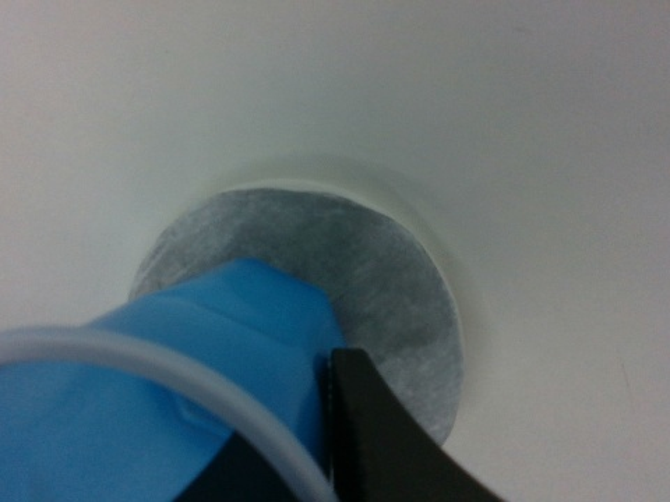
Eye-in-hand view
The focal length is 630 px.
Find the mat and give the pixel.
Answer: column 378, row 285
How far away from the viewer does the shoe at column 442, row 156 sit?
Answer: I don't see the shoe anywhere in the frame.
